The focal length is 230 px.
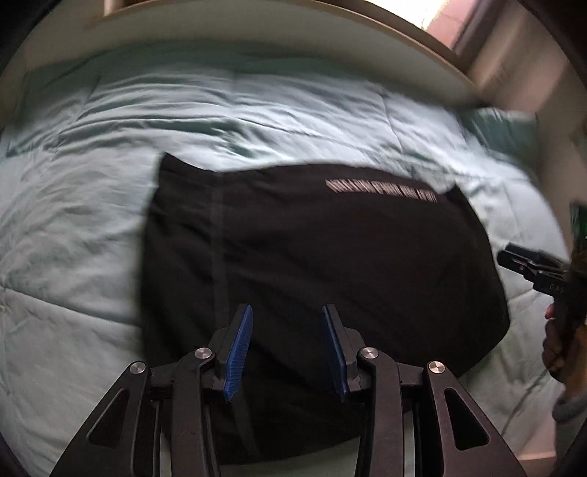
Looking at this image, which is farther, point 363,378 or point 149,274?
point 149,274

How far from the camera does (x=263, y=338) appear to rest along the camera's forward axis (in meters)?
0.17

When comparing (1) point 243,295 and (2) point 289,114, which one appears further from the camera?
(2) point 289,114

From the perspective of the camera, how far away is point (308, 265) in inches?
7.85

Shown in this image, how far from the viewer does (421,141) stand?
1.506 ft

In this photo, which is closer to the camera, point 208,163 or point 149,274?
point 149,274

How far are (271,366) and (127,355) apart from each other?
149mm

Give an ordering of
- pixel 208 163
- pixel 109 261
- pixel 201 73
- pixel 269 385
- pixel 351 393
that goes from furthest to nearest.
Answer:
pixel 201 73, pixel 208 163, pixel 109 261, pixel 269 385, pixel 351 393

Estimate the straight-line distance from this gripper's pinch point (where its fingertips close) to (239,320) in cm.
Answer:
3.7

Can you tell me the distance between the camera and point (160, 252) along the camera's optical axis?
0.637ft

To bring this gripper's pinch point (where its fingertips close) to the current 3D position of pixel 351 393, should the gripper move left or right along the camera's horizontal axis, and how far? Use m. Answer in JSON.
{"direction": "right", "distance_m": 0.021}

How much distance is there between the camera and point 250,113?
0.35 metres

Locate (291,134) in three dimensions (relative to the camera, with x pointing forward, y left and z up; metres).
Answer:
(0.360, -0.002, 0.201)

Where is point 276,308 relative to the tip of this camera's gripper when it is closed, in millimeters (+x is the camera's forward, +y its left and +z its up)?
(53, 11, -14)

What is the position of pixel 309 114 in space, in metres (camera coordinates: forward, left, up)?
(0.403, -0.039, 0.275)

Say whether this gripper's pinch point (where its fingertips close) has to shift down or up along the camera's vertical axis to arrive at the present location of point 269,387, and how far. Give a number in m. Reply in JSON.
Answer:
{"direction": "down", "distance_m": 0.078}

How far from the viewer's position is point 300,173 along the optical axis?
0.25 metres

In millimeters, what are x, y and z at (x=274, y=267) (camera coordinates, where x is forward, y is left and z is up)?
(198, 14, -16)

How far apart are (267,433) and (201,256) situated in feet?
0.55

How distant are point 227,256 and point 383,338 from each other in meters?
0.16

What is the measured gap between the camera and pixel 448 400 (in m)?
0.05

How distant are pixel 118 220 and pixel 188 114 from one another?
0.22 m

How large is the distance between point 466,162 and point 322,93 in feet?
1.49

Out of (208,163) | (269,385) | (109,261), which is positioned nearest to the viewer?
(269,385)

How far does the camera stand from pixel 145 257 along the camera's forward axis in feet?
0.64

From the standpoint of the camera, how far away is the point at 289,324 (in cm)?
17.8

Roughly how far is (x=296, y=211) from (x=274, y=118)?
250mm
